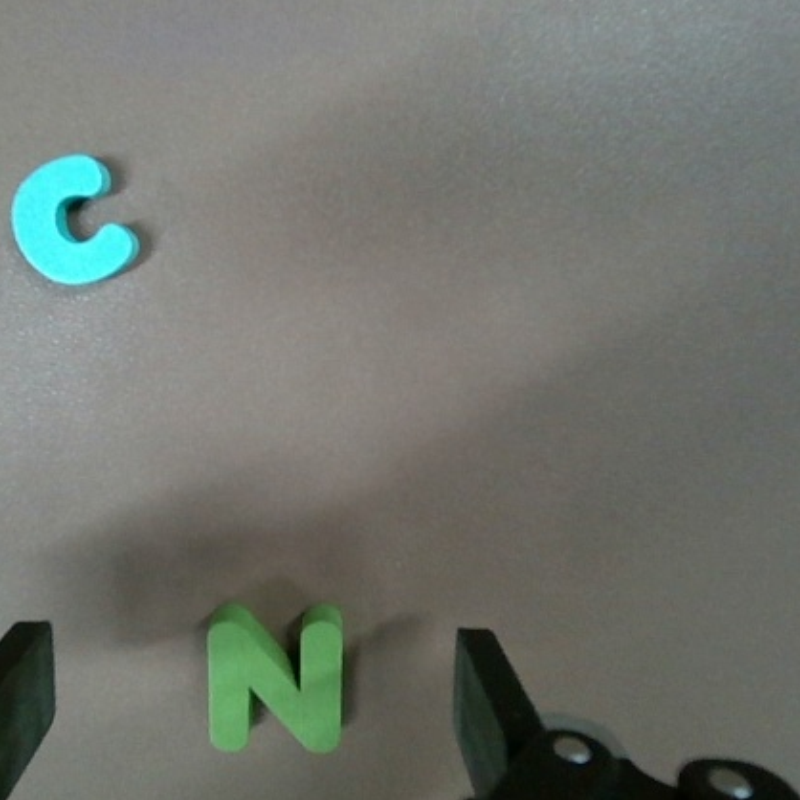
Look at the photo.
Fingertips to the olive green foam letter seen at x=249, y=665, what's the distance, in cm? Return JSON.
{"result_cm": 0.4}

